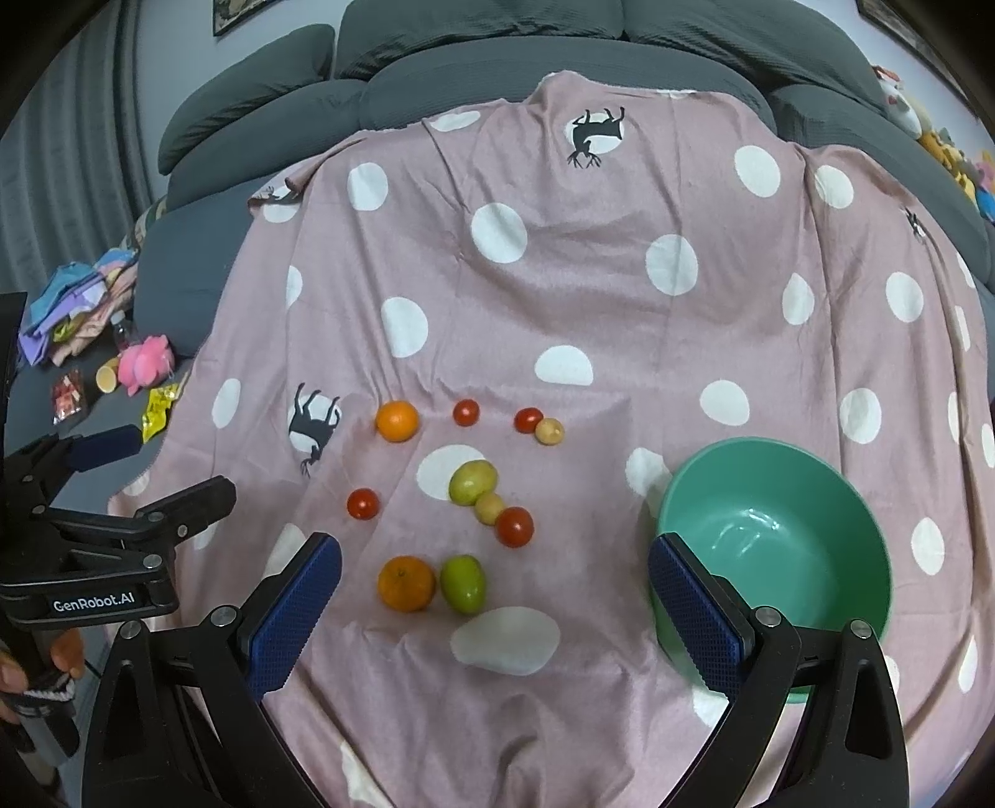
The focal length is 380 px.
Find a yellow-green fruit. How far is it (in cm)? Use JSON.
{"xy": [474, 478], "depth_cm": 31.9}
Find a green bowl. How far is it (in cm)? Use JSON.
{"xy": [772, 520], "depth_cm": 27.1}
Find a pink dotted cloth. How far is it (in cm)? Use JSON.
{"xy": [671, 279], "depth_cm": 38.1}
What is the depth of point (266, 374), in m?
0.419
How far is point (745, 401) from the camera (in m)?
0.400
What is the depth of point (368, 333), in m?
0.424
